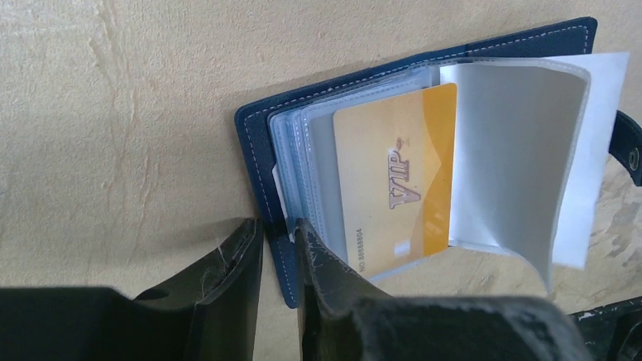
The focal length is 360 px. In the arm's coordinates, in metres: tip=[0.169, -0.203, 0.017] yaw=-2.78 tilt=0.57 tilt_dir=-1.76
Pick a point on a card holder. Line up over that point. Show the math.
Card holder: at (562, 38)
Spot straight below the gripper: (277, 224)
Offset right in the image: about 0.135 m
Offset up in the image: about 0.074 m
Image right, in the arm's axes = (cos(yaw), sin(yaw)) = (cos(-2.78), sin(-2.78)) = (-0.935, -0.354)
Image up, in the arm's axes = (-sin(yaw), cos(yaw)) = (0.354, -0.935)
Move = offset right * image right + offset up * image up = 0.135 * (-0.935, -0.354) + 0.074 * (0.354, -0.935) = (-0.100, -0.117) m
Target = tip + move = (0.169, -0.203) + (-0.100, -0.117) = (0.069, -0.320) m
Distance to move = sqrt((-0.100)^2 + (-0.117)^2) = 0.154 m
Already lined up (within 0.02 m)? 0.154 >= 0.02, so no
